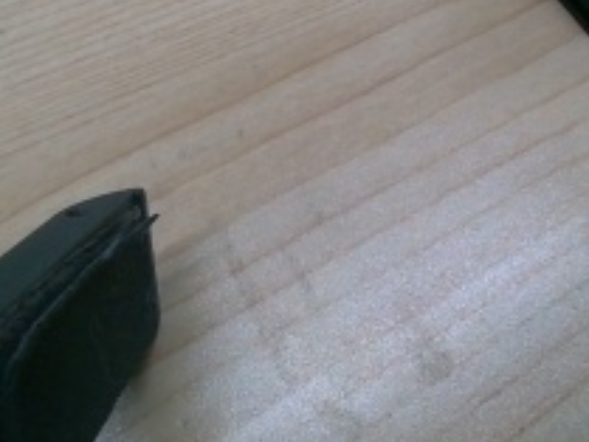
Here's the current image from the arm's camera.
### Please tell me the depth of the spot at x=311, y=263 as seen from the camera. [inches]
~4.0 inches

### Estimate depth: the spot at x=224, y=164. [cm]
~11.1 centimeters

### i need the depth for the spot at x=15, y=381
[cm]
~6.1 centimeters

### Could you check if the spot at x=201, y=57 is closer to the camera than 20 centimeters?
Yes

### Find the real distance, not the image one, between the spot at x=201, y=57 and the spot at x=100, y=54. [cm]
~2.0 centimeters

